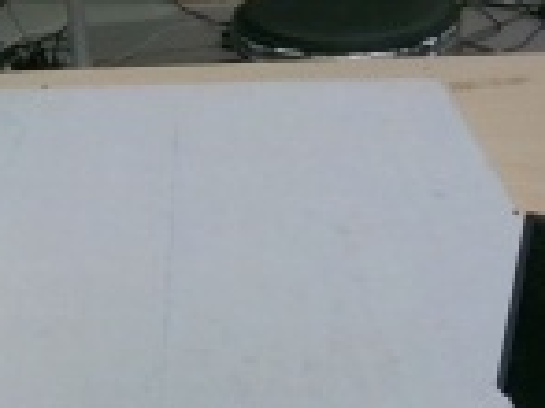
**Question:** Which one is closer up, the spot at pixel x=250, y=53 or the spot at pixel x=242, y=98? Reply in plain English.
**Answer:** Between the spot at pixel x=242, y=98 and the spot at pixel x=250, y=53, the nearer to the camera turns out to be the spot at pixel x=242, y=98.

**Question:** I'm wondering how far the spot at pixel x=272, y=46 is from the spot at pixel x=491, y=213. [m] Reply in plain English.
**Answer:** Measured point to point, the spot at pixel x=491, y=213 and the spot at pixel x=272, y=46 are 0.859 metres apart.

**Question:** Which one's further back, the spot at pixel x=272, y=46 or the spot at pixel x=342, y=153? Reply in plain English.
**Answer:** Of the spot at pixel x=272, y=46 and the spot at pixel x=342, y=153, the one sitting further away is the spot at pixel x=272, y=46.

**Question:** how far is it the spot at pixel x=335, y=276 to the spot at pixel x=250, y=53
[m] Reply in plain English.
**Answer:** The Euclidean distance from the spot at pixel x=335, y=276 to the spot at pixel x=250, y=53 measures 0.921 metres.

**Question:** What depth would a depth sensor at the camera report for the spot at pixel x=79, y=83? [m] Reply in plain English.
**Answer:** The estimated depth of the spot at pixel x=79, y=83 from the camera is 0.467 metres.

